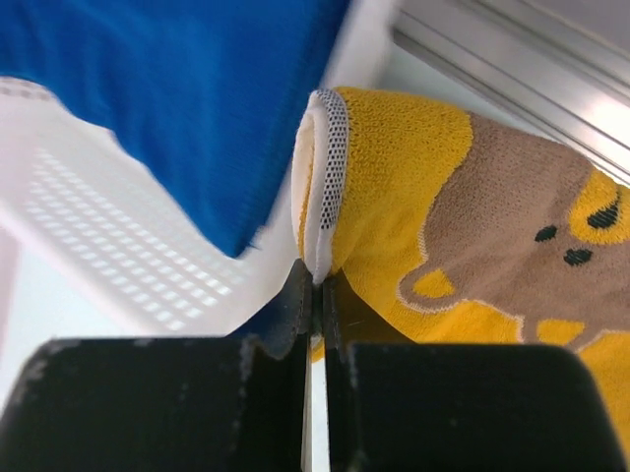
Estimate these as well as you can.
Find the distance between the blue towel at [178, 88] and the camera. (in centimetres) 22.1 cm
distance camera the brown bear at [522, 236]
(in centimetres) 16.5 cm
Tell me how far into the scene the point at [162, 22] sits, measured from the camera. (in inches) 8.1 in
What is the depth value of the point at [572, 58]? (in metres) 0.188 m
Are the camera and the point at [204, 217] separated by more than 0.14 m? Yes
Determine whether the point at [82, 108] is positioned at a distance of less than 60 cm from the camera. Yes
